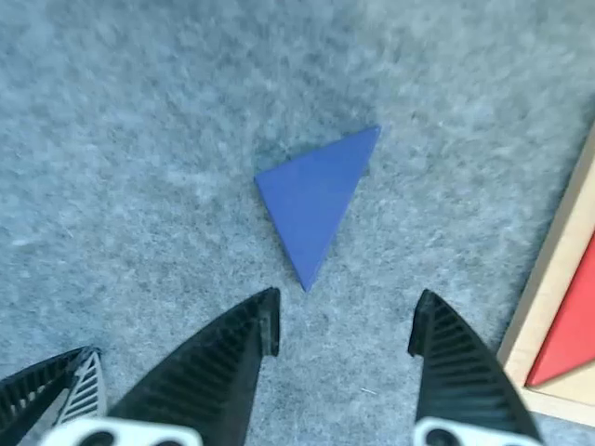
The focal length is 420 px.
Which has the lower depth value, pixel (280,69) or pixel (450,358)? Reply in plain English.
Between pixel (450,358) and pixel (280,69), the nearer to the camera turns out to be pixel (450,358).

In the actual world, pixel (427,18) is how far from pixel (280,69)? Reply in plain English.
A string stretched from pixel (427,18) to pixel (280,69) would measure 52 millimeters.

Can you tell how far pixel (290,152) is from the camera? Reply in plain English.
In this image, the depth of pixel (290,152) is roughly 152 millimeters.

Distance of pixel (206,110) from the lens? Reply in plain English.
The z-distance from the camera to pixel (206,110) is 150 millimeters.

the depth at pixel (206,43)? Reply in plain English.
Pixel (206,43) sits 144 millimeters from the camera.

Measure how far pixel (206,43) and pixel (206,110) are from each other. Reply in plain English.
A straight line from pixel (206,43) to pixel (206,110) would be 22 millimeters long.

